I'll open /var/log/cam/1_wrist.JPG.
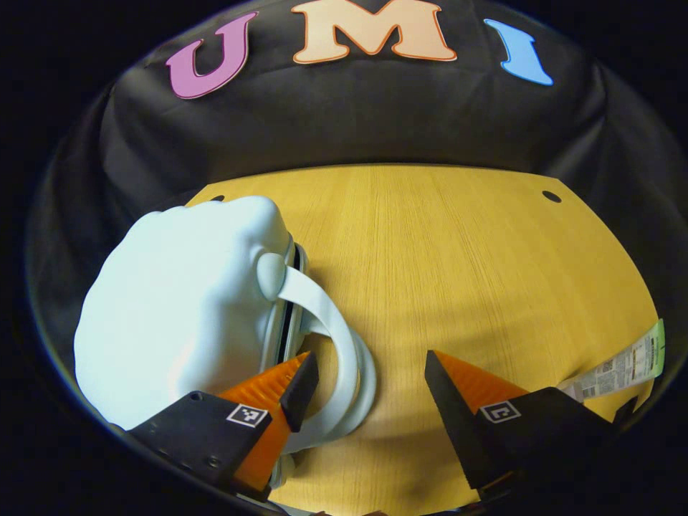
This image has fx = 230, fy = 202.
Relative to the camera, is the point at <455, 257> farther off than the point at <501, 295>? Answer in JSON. {"result": true}
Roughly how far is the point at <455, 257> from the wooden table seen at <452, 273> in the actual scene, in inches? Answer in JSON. {"result_in": 1.3}
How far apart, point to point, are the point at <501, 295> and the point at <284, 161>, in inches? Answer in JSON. {"result_in": 23.7}
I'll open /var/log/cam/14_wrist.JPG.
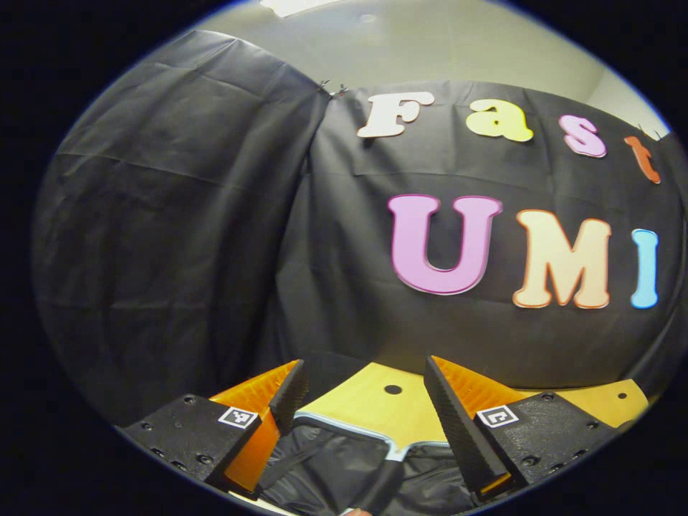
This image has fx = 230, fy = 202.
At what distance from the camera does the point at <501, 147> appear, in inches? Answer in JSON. {"result_in": 19.7}
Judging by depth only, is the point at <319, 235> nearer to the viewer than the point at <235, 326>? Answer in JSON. {"result": false}
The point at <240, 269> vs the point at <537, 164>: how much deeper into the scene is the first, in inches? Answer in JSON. {"result_in": 11.1}
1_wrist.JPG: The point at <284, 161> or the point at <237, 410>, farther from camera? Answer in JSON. {"result": "point at <284, 161>"}
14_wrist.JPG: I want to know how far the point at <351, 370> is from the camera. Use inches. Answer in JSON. {"result_in": 30.2}
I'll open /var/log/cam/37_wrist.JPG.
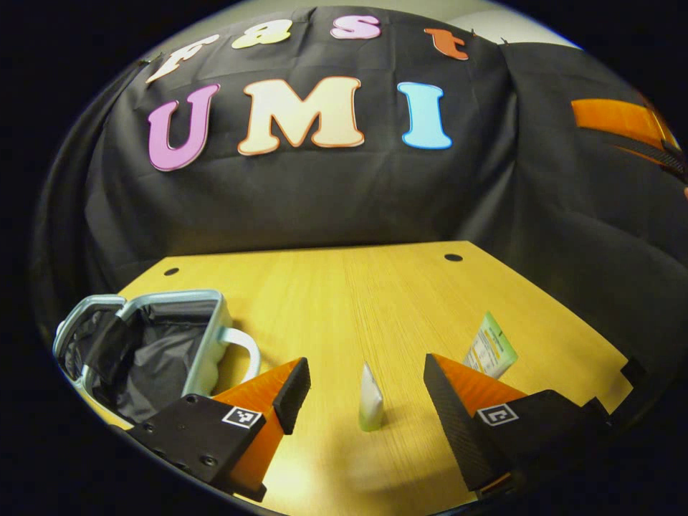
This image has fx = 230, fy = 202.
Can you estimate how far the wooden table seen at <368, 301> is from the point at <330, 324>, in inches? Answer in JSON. {"result_in": 3.7}
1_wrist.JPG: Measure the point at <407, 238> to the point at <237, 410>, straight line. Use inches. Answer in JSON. {"result_in": 12.8}
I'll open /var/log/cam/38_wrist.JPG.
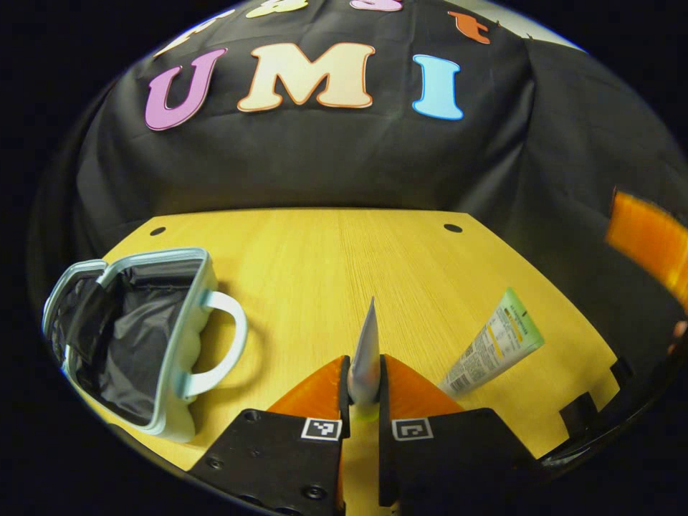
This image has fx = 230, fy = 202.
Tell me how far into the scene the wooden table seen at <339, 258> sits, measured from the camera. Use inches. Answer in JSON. {"result_in": 16.6}
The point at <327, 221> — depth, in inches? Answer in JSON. {"result_in": 22.5}
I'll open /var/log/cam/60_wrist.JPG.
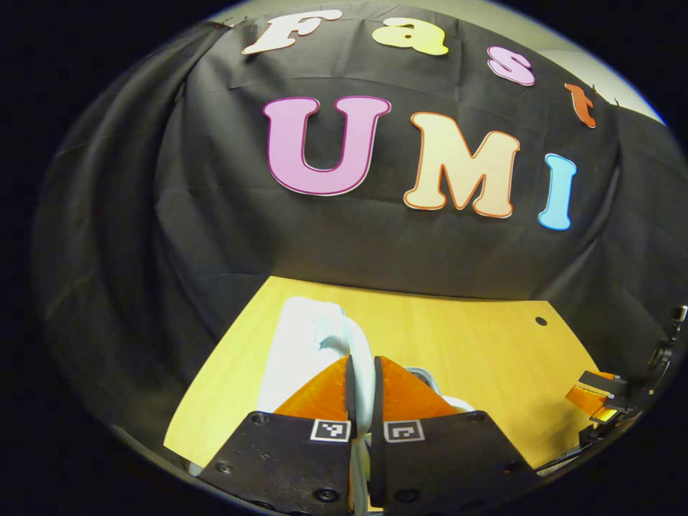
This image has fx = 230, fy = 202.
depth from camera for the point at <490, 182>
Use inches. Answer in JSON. {"result_in": 19.6}
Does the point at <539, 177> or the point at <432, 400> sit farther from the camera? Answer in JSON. {"result": "point at <539, 177>"}
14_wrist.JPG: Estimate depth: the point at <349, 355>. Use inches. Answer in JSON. {"result_in": 30.6}
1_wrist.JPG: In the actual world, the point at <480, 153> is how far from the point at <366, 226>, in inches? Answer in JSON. {"result_in": 16.5}
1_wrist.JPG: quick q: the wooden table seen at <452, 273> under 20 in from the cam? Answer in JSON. {"result": true}
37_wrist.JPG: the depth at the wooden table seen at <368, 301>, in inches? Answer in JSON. {"result_in": 16.3}
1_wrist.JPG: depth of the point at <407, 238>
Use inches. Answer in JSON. {"result_in": 13.4}
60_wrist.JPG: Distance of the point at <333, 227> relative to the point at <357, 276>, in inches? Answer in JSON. {"result_in": 7.8}
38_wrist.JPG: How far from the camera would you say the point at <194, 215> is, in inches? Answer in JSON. {"result_in": 24.1}
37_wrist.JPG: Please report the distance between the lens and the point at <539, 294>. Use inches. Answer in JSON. {"result_in": 14.8}
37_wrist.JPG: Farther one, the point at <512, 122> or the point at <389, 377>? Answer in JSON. {"result": "point at <512, 122>"}
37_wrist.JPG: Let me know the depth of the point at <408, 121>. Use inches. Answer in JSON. {"result_in": 21.0}
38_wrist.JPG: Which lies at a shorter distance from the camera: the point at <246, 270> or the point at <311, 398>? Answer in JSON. {"result": "point at <311, 398>"}
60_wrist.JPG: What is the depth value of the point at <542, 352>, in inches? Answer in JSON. {"result_in": 17.8}
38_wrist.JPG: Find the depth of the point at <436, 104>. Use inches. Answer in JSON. {"result_in": 18.3}
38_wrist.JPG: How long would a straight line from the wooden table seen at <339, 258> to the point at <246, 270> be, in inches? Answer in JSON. {"result_in": 6.7}
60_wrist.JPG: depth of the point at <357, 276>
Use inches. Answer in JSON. {"result_in": 28.6}
